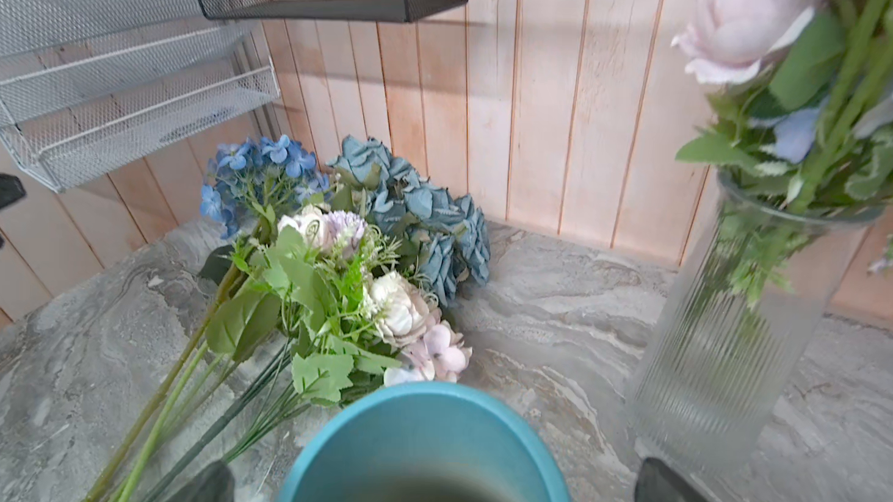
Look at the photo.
- Which side of the thick green stem at (x=152, y=440) needs a block so the blue vase at (x=417, y=427) can't slide sideways into it, left or right, from the camera's view?
[A] right
[B] left
- [A] right
- After turning the image a quarter turn counterclockwise, would the thick green stem at (x=152, y=440) sit above or below the blue vase at (x=417, y=427)?
[A] below
[B] above
- [A] below
- In a re-render with exponential distance fog, which would show stronger contrast, the blue vase at (x=417, y=427) or the thick green stem at (x=152, y=440)?
[A] the thick green stem
[B] the blue vase
- [B] the blue vase
